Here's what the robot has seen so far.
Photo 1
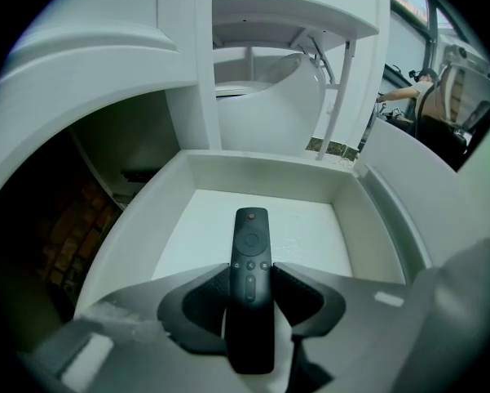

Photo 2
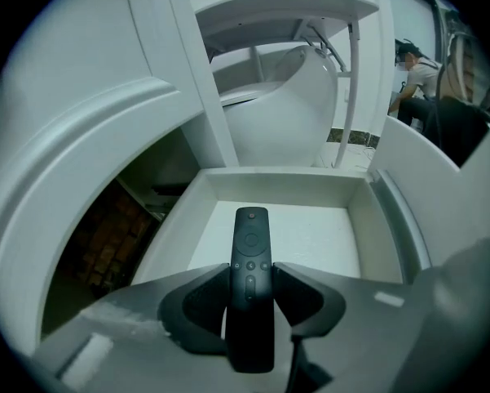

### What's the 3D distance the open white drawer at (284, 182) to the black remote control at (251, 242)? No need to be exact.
8cm or so.

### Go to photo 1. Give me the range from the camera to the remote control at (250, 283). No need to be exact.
Depth: 9cm.

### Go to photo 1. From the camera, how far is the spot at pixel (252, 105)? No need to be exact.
It's roughly 34cm from the lens.

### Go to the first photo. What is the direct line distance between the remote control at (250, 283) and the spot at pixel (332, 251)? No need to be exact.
10cm

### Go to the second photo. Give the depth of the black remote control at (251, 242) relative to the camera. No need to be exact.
I'd estimate 11cm.

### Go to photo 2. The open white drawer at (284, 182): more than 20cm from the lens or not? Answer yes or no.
No.

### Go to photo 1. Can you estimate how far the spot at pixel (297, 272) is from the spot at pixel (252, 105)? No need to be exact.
About 43cm.

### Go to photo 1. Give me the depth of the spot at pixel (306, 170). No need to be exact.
Looks like 14cm.

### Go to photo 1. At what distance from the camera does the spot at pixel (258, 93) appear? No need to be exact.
Depth: 32cm.

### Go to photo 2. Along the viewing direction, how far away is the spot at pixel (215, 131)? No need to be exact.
About 15cm from the camera.

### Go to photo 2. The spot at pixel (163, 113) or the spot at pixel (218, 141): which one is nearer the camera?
Pretty sure it's the spot at pixel (163, 113).

